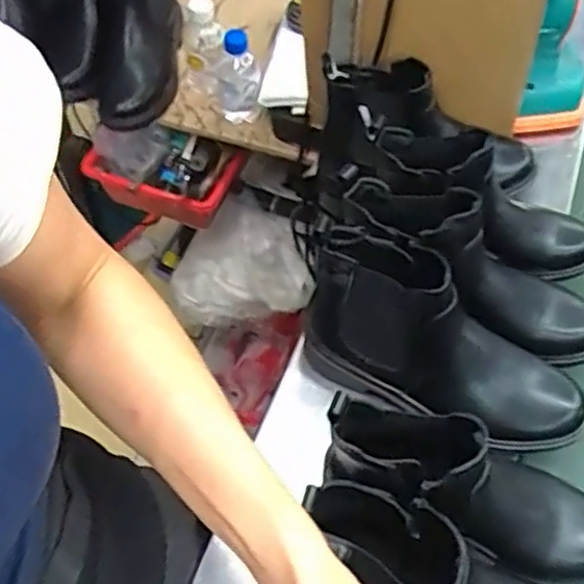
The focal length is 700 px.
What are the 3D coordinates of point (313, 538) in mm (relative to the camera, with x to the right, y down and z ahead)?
(11, 122, 348)

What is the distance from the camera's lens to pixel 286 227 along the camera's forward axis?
1107 millimetres

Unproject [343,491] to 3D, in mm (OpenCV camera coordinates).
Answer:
(36, 139, 490)

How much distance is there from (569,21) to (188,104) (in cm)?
51.9

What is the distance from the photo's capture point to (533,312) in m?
0.66

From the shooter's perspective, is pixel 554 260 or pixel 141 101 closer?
pixel 554 260

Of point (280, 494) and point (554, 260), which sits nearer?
point (280, 494)

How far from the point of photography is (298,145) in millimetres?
936

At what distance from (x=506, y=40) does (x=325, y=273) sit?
17.43 inches

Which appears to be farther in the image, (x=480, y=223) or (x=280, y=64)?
(x=280, y=64)

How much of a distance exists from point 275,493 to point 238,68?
2.232 ft

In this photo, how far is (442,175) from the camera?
634 millimetres

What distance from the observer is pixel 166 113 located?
3.275ft

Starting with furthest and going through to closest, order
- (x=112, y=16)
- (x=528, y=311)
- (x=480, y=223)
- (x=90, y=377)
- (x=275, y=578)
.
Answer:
(x=112, y=16), (x=528, y=311), (x=480, y=223), (x=90, y=377), (x=275, y=578)

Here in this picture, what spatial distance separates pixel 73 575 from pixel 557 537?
374 millimetres

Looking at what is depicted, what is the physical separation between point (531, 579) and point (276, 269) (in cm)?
66.8

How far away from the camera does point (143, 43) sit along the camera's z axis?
3.124 ft

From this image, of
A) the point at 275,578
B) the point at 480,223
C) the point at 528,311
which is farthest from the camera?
the point at 528,311

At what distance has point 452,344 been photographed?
0.59 m

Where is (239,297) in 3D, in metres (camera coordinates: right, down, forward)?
(-0.086, 0.008, 1.158)

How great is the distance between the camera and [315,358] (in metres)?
0.67

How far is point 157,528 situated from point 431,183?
0.38m

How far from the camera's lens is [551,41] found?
0.80m
